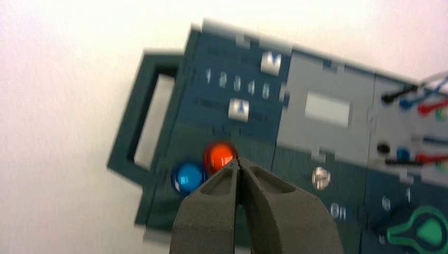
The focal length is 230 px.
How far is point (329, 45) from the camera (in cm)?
27.2
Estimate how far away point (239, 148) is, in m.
0.219
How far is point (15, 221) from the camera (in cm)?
25.4
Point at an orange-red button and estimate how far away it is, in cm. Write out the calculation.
Position in the image: (220, 153)
Edge pixels: (204, 165), (230, 145)
Span in pixels = √((230 - 204)² + (165 - 145)²) = 33 px
Real span ≈ 3.0 cm
Distance from the camera = focal length × real span / span in pixels = 230 × 3.0 / 33 = 20.9 cm
